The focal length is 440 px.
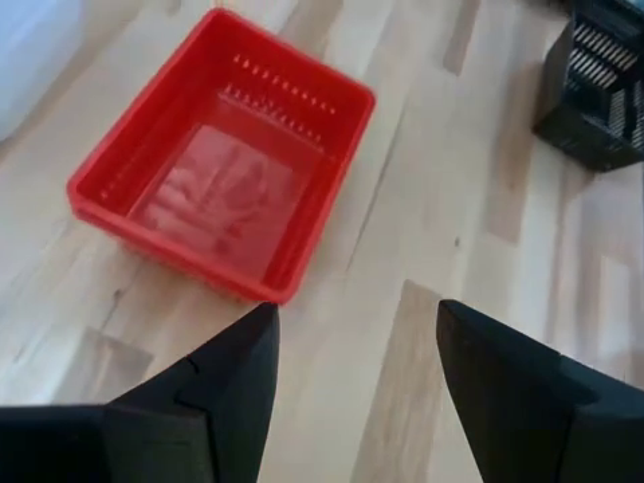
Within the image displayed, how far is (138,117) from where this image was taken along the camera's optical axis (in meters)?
0.220

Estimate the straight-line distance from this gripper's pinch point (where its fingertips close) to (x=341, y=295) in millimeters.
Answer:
187

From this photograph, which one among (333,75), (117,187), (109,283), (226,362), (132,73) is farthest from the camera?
(132,73)

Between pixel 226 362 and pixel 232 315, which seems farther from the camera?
pixel 232 315

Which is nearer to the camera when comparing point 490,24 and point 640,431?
point 640,431

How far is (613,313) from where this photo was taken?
0.375 meters

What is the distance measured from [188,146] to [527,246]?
0.285m

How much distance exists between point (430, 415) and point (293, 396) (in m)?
0.094

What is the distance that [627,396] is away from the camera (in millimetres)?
61

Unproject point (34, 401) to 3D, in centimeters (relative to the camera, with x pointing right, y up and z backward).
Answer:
(-14.6, -8.1, -21.6)

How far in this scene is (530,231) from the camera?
1.243 feet

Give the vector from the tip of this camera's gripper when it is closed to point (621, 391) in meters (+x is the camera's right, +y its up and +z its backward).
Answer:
(0.034, -0.001, 0.047)

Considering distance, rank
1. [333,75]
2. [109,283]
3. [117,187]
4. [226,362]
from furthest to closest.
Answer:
1. [333,75]
2. [109,283]
3. [117,187]
4. [226,362]

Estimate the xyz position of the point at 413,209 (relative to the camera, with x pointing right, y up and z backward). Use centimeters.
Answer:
(7.3, 2.5, -34.5)

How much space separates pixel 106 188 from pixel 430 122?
0.279m

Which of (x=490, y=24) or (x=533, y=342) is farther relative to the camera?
(x=490, y=24)

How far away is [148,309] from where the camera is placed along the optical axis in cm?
25.1

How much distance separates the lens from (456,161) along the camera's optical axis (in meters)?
0.382

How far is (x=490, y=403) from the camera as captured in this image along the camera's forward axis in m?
0.079

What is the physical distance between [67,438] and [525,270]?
1.233 feet

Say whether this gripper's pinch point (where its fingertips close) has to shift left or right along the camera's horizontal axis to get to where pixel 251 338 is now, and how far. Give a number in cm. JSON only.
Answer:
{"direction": "left", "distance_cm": 2.3}

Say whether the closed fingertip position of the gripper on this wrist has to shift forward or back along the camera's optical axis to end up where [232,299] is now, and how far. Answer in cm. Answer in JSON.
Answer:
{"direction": "forward", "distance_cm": 16.0}

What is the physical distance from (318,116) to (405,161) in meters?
0.098

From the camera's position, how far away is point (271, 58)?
0.906ft

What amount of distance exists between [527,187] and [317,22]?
24.3 cm

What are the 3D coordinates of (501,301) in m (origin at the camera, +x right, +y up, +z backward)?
(0.140, -0.047, -0.339)

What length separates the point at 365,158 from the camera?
0.349 meters
